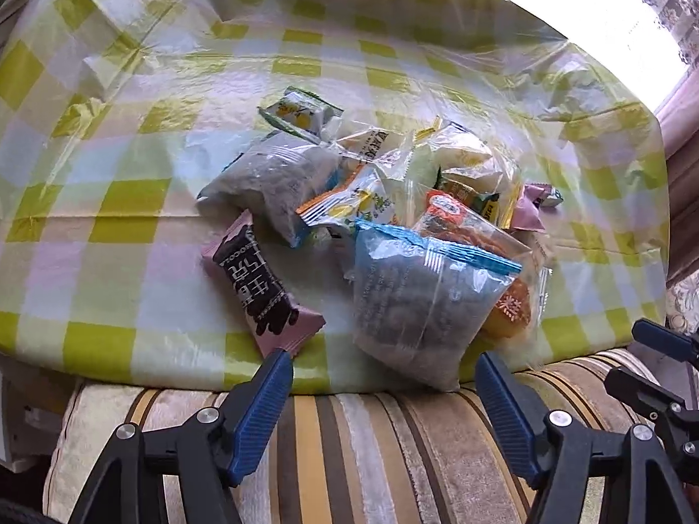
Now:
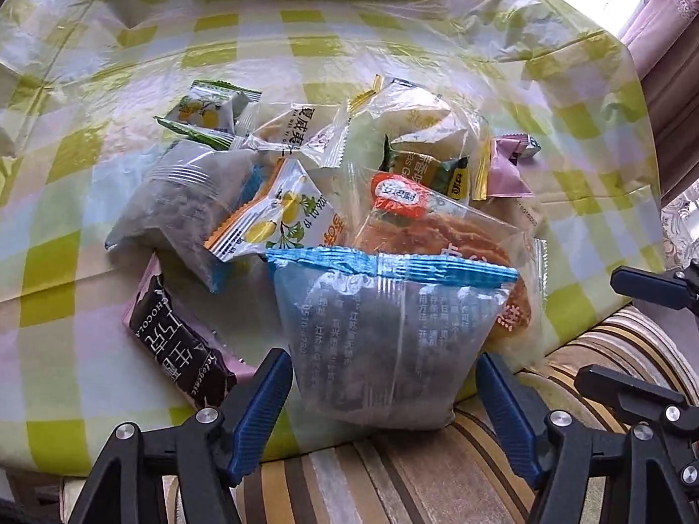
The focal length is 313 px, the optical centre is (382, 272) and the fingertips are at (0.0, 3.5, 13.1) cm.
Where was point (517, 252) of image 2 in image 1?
[527, 275]
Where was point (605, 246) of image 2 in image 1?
[608, 293]
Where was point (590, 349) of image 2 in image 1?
[584, 368]
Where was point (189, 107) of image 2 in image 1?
[287, 107]
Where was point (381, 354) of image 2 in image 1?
[420, 303]
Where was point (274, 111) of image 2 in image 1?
[354, 128]
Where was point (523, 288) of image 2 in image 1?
[527, 295]
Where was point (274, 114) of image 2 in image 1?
[354, 130]
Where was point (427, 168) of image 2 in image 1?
[467, 196]
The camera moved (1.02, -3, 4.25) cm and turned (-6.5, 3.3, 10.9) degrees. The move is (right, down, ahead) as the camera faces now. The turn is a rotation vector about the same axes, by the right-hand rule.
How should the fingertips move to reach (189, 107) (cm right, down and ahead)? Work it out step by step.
Match in image 1: (287, 107)
Lens distortion: too large to triangulate
Estimated depth ≈ 14.9 cm
Right of the camera ≈ -12.1 cm
Down from the camera ≈ -10.3 cm
From the fingertips = (right, down, depth) - fingertips = (-12.1, -10.3, 14.9) - (0.0, 3.5, 13.1) = (-12.1, -13.8, 1.8) cm
Between the fingers? no
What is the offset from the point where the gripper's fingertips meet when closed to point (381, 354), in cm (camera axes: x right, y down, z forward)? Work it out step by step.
Match in image 1: (420, 303)
Lens distortion: small
Corrected for the turn = (420, 303) rotated by (6.5, -3.3, -10.9) degrees = (404, 262)
Disparity in y = 262 - 354 = -92 px
Pixels from centre = 262 - 272 = -10 px
Depth = (focal length * move down - pixels from centre * move ahead) / disparity = (313 * (-3) - (-10) * 4.25) / (-92) = (-939 - (-42.5)) / (-92) = -896.5 / (-92) = 9.7 cm
Right of the camera = (x - centre x) * depth / focal length = (381 - 382) * 9.7 / 313 = 0.0 cm
Down from the camera = (y - centre y) * depth / focal length = (354 - 272) * 9.7 / 313 = 2.5 cm
From the fingertips = (right, down, depth) - fingertips = (0.0, 2.5, 9.7) - (0.0, 3.5, 13.1) = (0.0, -1.0, -3.4) cm
Between the fingers? maybe
